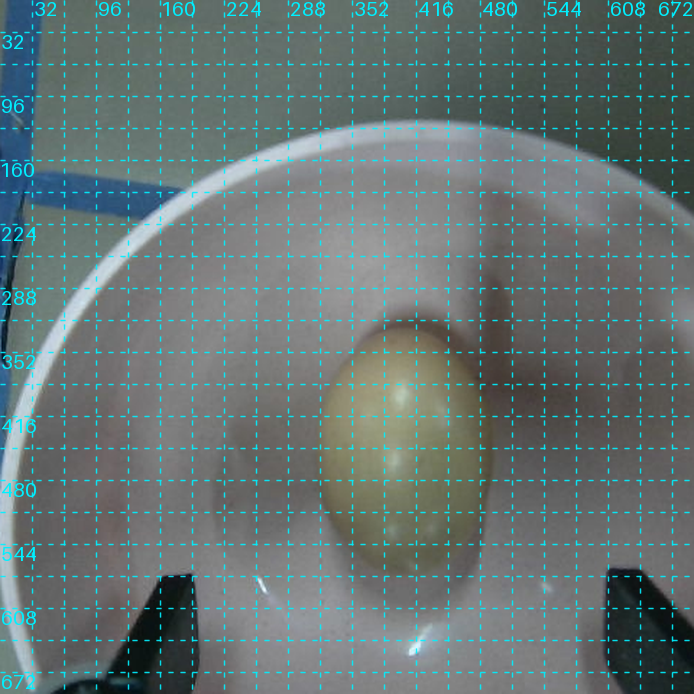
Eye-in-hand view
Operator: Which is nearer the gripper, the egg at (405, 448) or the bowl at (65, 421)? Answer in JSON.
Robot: {"result": "egg"}
